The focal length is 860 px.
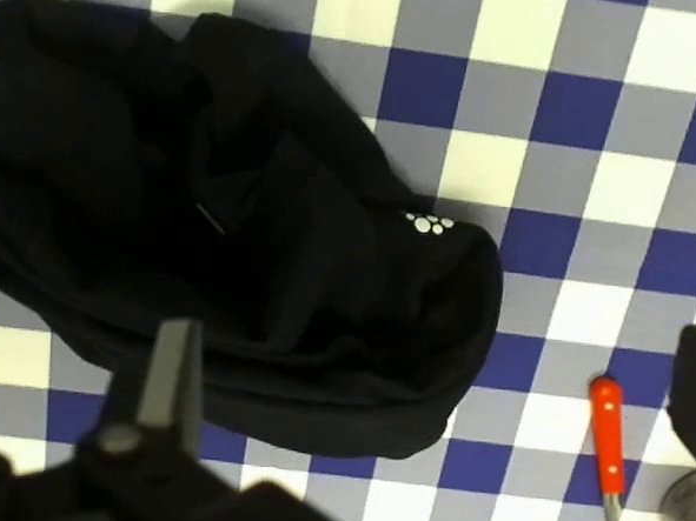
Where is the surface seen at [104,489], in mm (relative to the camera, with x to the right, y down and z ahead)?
(-31, 29, 107)

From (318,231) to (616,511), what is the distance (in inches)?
12.86

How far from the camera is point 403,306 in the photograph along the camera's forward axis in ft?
1.595

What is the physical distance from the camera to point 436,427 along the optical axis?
48.7cm

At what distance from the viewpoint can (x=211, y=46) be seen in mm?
438

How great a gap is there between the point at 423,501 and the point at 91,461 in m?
0.521

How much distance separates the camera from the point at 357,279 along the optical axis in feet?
1.494

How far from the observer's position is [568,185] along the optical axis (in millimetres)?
525

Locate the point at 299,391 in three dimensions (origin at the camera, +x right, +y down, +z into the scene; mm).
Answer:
(-25, 67, 442)

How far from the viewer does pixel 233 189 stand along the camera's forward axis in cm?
42.6

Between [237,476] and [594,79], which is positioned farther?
[237,476]

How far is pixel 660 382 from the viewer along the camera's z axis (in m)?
0.582

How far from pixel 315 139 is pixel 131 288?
0.131 metres

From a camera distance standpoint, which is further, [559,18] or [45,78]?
[559,18]

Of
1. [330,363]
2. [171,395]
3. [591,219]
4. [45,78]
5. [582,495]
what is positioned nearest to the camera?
[171,395]

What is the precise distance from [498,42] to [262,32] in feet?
0.440

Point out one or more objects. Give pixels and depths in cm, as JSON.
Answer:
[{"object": "crumpled black cloth", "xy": [177, 185], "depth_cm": 43.3}, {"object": "blue-and-white checked cover", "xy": [577, 124], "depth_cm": 51.2}, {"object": "red-handled utensil", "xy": [608, 436], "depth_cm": 58.3}]

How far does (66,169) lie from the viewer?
408 mm
